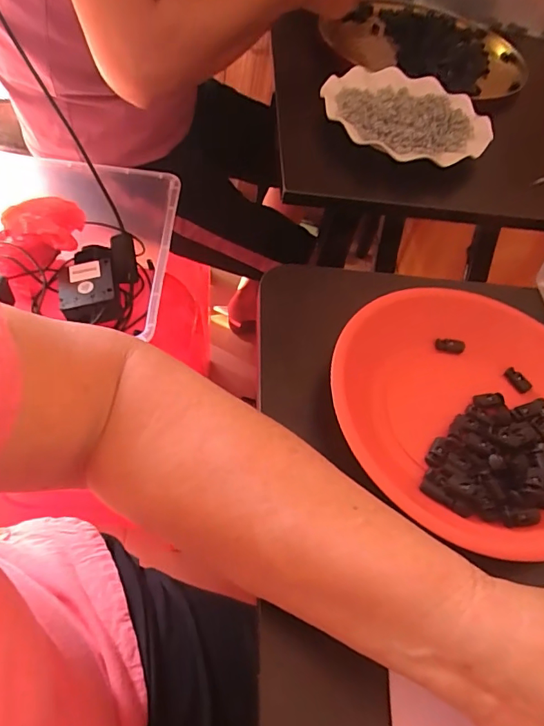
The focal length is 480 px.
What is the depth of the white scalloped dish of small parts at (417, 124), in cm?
53.9
